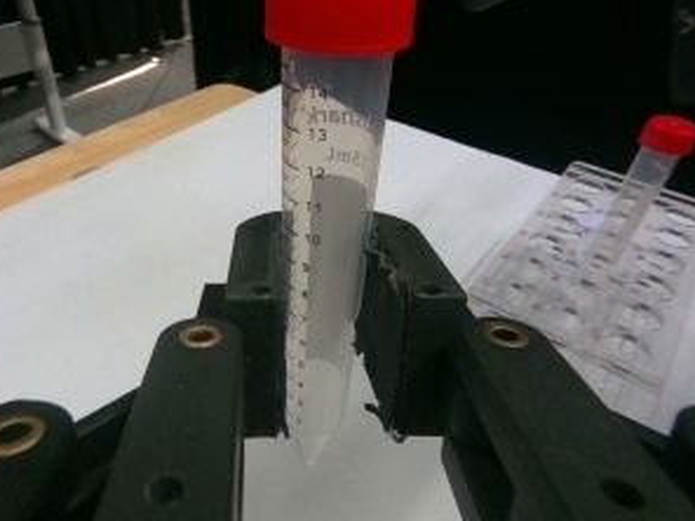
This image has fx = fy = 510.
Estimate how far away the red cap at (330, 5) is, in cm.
6.2
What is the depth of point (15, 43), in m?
1.590
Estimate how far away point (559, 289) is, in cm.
23.2
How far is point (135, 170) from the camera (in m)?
0.444
